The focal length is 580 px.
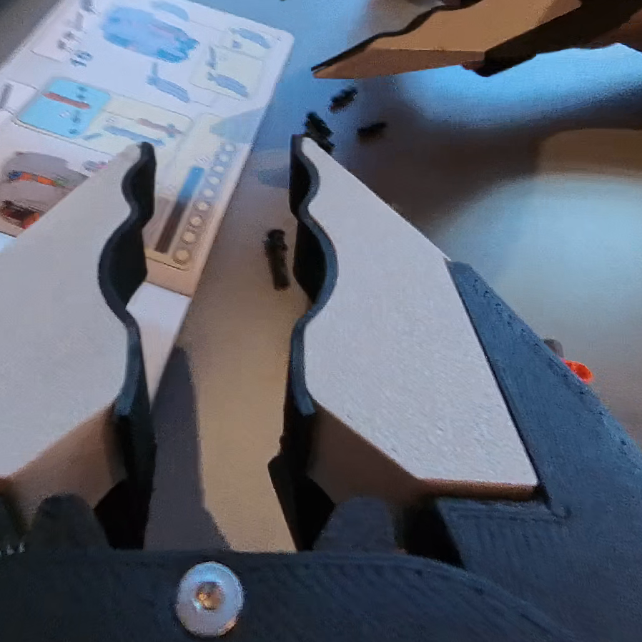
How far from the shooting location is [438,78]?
323 mm

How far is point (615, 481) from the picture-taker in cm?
7.4

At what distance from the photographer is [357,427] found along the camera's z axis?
7.4 centimetres

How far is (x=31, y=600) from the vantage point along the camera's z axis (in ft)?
0.174

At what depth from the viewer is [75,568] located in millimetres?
55

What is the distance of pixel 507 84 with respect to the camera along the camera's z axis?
1.111ft

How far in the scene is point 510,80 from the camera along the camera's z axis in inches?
13.39

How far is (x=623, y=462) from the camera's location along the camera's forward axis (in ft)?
0.250

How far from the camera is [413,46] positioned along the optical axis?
20.8 centimetres
